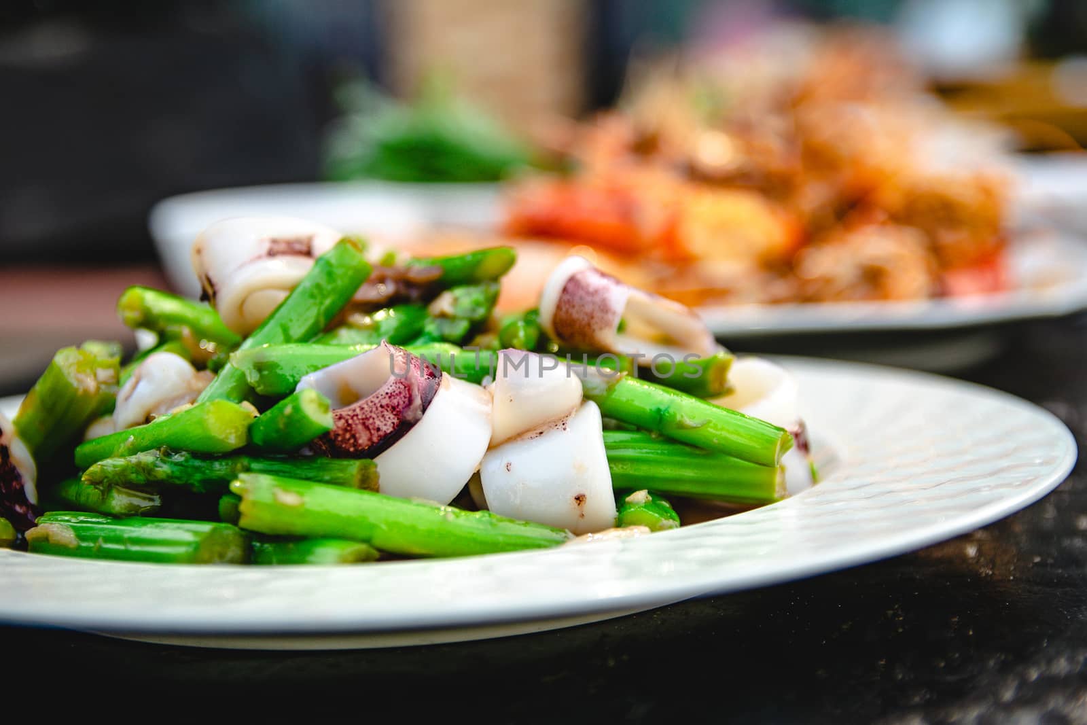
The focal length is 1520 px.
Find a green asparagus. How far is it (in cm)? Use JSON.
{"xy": [380, 518], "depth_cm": 23.9}
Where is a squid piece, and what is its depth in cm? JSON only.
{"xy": [405, 420], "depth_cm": 25.0}
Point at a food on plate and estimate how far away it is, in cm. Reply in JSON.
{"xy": [782, 179], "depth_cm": 60.6}
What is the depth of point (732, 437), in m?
0.26
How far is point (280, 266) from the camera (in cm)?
28.4
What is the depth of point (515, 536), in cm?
24.2
